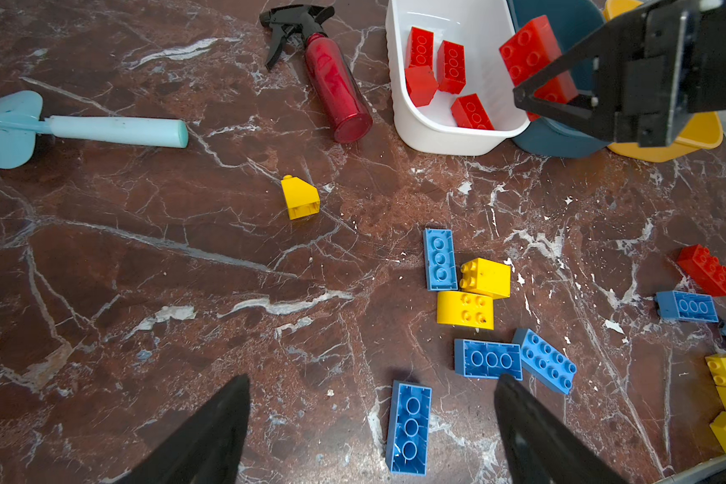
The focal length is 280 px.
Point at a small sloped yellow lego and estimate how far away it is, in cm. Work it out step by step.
Pixel: (302, 196)
Endpoints: (297, 177), (306, 215)
Apparent size = sqrt((306 - 297)^2 + (215 - 177)^2) = 39 px
Real size ≈ 4.0 cm
Depth = focal length * real size / apparent size = 280 * 4.0 / 39 = 28.7 cm
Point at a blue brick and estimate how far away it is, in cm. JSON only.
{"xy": [410, 406], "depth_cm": 25.9}
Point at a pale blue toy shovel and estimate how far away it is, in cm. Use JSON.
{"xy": [136, 132], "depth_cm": 26.8}
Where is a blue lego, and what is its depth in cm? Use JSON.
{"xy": [483, 361], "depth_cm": 28.1}
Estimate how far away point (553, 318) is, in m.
0.335
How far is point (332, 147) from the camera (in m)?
0.335
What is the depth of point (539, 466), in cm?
7.3
